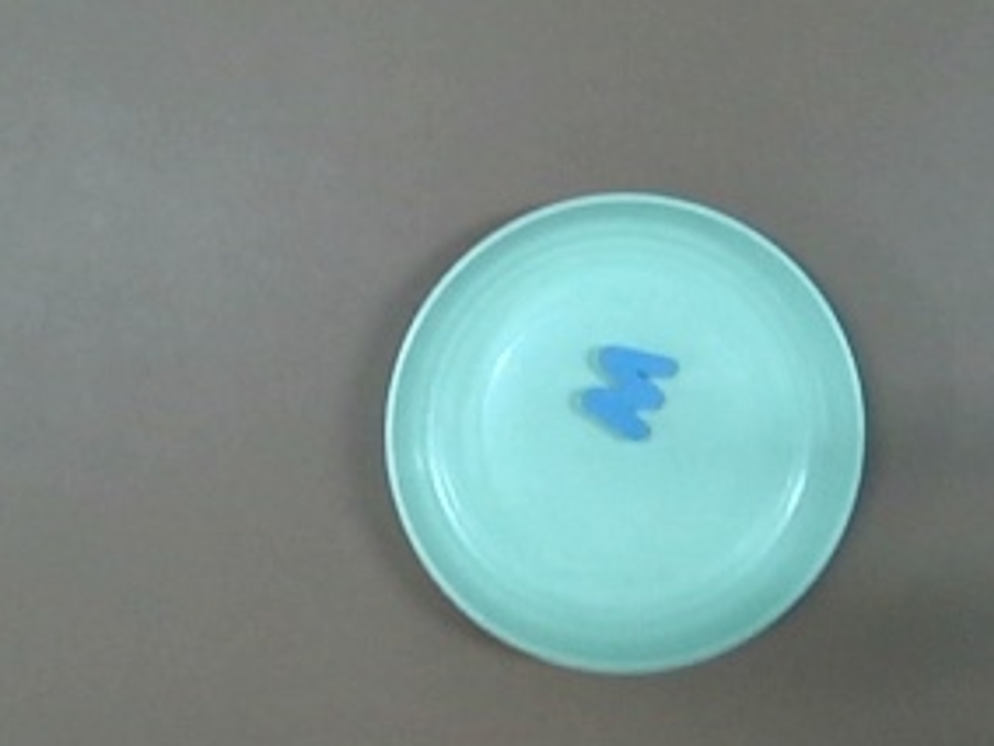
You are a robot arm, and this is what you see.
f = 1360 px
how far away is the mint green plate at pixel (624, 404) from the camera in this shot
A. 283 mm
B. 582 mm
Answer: B
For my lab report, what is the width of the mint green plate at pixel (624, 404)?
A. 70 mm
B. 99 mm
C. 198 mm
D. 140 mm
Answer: C
